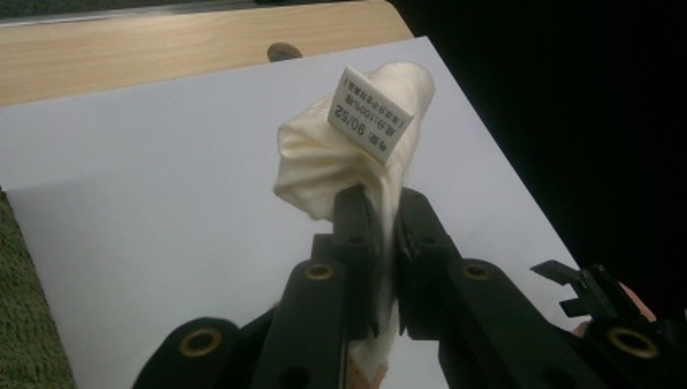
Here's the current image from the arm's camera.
Seen from the camera, the point at (336, 141) lies at a depth of 104 millimetres.
Seen from the camera, the point at (114, 89) lies at a depth of 336 millimetres.
Seen from the camera, the point at (145, 85) lies at a depth of 350 millimetres.
Seen from the camera, the point at (418, 149) lies at a depth of 470 millimetres.
Seen from the camera, the point at (363, 145) lies at a depth of 98 millimetres.
